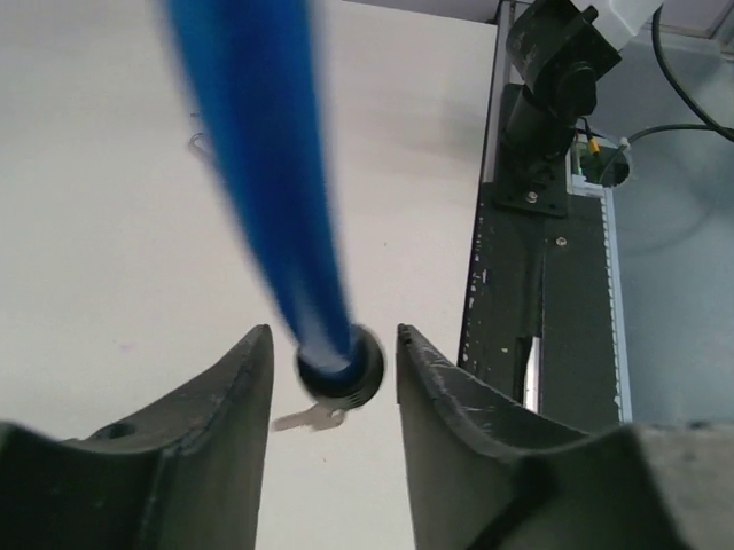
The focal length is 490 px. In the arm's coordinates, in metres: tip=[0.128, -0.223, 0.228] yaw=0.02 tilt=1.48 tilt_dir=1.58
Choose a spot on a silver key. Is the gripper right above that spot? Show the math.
Silver key: pixel (314, 421)
Spot straight below the gripper: (327, 488)
Offset right in the image ≈ -0.010 m
Offset up in the image ≈ 0.046 m
Image right, in the arm's axes = (cos(yaw), sin(yaw)) = (cos(0.02), sin(0.02)) = (1.000, 0.020)
Image up, in the arm's axes = (-sin(yaw), cos(yaw)) = (-0.020, 1.000)
Move = offset right × image right + offset up × image up = -0.010 × (1.000, 0.020) + 0.046 × (-0.020, 1.000) = (-0.011, 0.046) m
Goal = tip + move = (0.128, -0.223) + (-0.011, 0.046) = (0.117, -0.177) m
Distance to move = √((-0.011)² + 0.046²) = 0.047 m
Lined up (within 0.02 m)? 0.047 ≥ 0.02, so no
